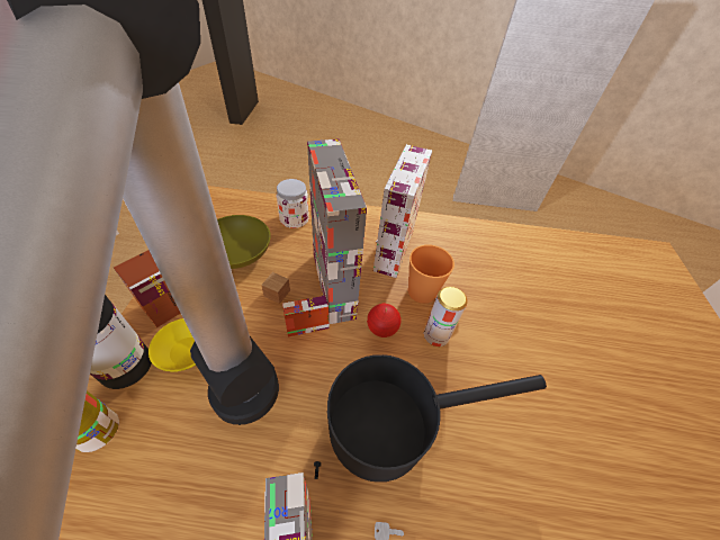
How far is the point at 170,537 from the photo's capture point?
48.9 cm

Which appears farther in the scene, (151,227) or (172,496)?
(172,496)

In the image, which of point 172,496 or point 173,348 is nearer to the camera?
point 172,496

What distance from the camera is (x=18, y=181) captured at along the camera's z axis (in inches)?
5.94

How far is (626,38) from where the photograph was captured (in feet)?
5.24

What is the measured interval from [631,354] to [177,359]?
89.7 cm

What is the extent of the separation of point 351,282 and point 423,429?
0.28 meters

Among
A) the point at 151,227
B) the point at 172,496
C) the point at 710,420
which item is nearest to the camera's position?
the point at 151,227

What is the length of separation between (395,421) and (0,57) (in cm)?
61.2

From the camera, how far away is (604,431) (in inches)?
24.42

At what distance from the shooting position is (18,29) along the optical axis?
0.533 ft

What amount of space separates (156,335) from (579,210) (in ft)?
8.49

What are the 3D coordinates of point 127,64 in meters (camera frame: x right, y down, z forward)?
(-0.127, -0.112, 0.193)

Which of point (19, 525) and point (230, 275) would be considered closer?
point (19, 525)

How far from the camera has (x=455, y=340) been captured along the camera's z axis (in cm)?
72.3

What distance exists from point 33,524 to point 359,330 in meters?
0.59

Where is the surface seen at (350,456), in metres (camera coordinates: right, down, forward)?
(-0.013, 0.254, 0.483)

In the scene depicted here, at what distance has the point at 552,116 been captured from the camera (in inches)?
74.18

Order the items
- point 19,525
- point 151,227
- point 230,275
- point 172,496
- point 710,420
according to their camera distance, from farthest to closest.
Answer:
point 710,420
point 172,496
point 230,275
point 151,227
point 19,525

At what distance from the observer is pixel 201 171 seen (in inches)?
11.99

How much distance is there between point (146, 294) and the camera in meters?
0.64

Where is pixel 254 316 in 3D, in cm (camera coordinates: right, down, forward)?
(-21.7, 9.6, 73.1)

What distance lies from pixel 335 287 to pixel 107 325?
0.35 metres
